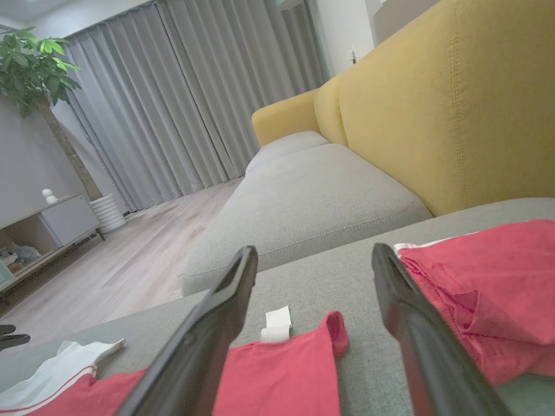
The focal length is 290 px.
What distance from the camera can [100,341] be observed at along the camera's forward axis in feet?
1.29

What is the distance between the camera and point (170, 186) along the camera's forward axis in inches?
150.79

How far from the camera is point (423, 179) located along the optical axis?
58.8cm

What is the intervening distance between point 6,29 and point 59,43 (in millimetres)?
544

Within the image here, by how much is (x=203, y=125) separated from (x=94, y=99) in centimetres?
124.5

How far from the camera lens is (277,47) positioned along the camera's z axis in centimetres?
332.7

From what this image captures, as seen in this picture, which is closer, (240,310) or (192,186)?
(240,310)

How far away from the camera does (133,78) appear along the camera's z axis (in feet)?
11.45

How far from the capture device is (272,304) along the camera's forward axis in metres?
0.32

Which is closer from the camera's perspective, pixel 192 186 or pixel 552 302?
pixel 552 302

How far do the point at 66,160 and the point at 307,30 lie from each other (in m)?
2.94

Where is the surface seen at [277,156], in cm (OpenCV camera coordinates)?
(0.2, -30.8, 176.4)

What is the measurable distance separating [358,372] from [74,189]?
3.74 metres

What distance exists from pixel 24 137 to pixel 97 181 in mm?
819

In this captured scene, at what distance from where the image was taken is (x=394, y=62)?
63.3cm

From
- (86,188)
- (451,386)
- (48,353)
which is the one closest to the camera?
(451,386)

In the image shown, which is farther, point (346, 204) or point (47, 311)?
point (47, 311)

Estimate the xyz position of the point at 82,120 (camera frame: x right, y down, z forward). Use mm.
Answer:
(-2277, -1020, 3645)

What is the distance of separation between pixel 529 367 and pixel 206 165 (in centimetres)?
379.2

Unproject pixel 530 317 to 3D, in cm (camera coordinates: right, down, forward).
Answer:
(15.2, 6.6, 14.8)

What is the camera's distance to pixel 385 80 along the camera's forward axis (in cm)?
70.9

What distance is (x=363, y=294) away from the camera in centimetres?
27.5

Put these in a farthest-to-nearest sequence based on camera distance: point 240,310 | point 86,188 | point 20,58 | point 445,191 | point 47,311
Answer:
point 86,188 → point 20,58 → point 47,311 → point 445,191 → point 240,310
